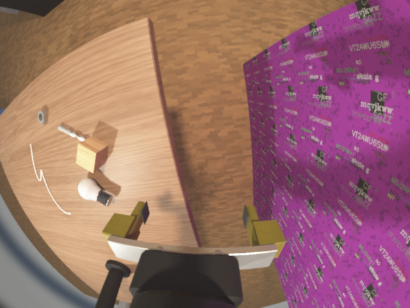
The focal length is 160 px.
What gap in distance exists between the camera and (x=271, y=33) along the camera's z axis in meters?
0.825

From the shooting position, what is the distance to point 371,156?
0.176 meters

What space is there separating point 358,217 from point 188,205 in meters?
0.355

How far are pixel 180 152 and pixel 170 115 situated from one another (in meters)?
0.266

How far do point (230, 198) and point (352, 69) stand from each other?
3.961 ft

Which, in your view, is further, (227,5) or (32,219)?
(227,5)

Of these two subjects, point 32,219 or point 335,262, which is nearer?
point 335,262

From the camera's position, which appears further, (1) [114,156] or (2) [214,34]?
(2) [214,34]

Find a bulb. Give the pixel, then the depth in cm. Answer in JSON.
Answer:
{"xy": [94, 192], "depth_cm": 25.4}

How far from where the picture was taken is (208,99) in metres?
1.001

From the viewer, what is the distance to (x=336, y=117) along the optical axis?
0.262m

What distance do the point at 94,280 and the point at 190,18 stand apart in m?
1.576

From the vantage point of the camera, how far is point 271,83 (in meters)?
0.568

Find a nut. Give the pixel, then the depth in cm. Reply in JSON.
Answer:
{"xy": [44, 116], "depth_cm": 21.7}

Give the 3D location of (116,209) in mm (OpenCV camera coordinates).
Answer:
(-192, 120, 307)

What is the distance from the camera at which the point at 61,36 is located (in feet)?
2.431

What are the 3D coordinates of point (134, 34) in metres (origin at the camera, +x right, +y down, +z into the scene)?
(-0.109, -0.183, 0.189)

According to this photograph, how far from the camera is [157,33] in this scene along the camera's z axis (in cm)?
83.1

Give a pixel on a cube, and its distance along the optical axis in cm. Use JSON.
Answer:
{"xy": [91, 154], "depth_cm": 21.7}

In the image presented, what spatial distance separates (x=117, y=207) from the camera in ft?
0.999
